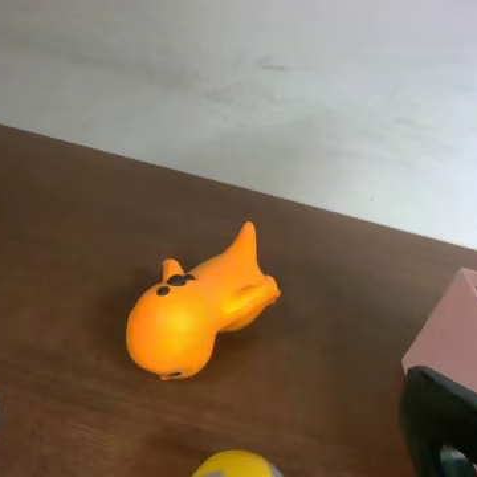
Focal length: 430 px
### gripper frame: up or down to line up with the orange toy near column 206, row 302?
down

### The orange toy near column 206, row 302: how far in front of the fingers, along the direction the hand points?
177 mm

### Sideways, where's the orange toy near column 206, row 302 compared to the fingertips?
right: 4 mm

